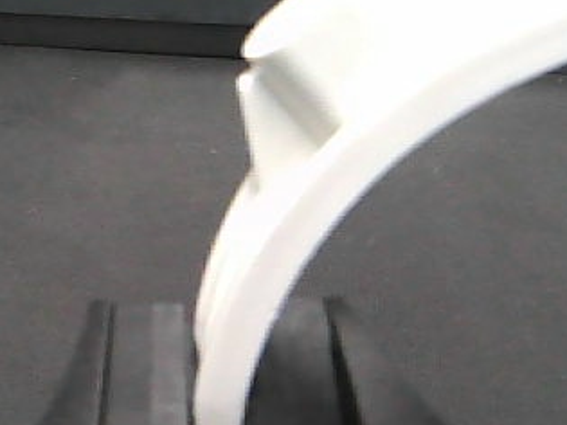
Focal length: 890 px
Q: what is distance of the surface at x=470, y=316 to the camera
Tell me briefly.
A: Looks like 0.597 meters.
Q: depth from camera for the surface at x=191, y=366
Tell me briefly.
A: The camera is 0.099 meters from the surface at x=191, y=366.
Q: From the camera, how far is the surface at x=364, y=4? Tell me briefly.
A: Roughly 0.094 meters.
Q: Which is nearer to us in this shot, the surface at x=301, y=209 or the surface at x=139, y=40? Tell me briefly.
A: Going with the surface at x=301, y=209.
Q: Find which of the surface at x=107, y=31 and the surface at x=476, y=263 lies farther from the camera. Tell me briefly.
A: The surface at x=107, y=31 sits farther back.
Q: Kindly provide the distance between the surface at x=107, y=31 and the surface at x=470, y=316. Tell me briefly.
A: The distance is about 0.535 meters.
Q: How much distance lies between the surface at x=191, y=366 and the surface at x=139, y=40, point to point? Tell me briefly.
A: Close to 0.882 meters.
